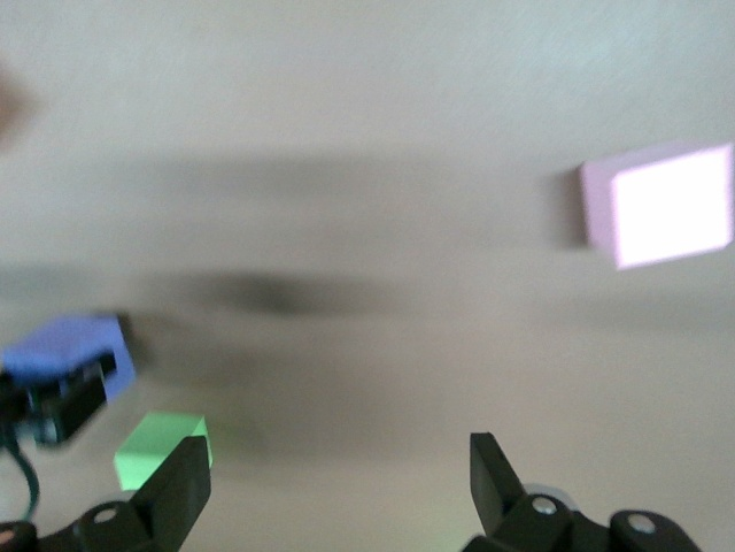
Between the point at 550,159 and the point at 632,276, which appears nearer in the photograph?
the point at 550,159

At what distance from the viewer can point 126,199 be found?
362 mm

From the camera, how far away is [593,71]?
291 millimetres

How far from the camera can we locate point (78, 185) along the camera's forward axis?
362 millimetres

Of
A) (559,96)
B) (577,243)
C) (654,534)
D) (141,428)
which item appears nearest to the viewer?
(654,534)

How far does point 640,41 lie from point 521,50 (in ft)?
0.241

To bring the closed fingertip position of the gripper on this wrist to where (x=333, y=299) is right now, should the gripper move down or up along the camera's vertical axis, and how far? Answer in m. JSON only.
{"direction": "up", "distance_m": 0.042}

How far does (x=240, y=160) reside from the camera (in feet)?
1.113

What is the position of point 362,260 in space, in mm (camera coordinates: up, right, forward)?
(14, -7, 358)

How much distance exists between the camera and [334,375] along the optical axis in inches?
15.76

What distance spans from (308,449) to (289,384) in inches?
2.98

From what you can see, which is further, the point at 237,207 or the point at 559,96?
the point at 237,207

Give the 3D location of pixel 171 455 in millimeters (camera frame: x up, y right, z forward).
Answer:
(-53, -59, 132)

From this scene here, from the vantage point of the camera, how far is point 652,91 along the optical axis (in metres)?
0.291

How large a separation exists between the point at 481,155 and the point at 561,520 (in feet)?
0.869

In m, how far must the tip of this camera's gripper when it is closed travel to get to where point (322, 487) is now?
0.329

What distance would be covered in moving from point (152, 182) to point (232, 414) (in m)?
0.227

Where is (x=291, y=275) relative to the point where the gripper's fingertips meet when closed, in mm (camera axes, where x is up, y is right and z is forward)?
(62, -55, 206)

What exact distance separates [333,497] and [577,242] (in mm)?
341

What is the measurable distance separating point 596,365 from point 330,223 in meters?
0.248

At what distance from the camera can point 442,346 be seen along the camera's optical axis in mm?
378

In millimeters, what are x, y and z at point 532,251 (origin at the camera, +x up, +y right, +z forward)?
(20, 124, 339)

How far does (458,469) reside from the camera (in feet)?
1.388

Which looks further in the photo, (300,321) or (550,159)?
(300,321)

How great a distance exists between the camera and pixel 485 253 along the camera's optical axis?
34.5cm

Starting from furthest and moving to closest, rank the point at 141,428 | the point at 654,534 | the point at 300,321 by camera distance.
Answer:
1. the point at 141,428
2. the point at 300,321
3. the point at 654,534

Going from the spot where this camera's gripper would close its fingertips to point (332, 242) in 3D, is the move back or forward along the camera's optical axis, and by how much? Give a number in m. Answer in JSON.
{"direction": "forward", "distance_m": 0.191}
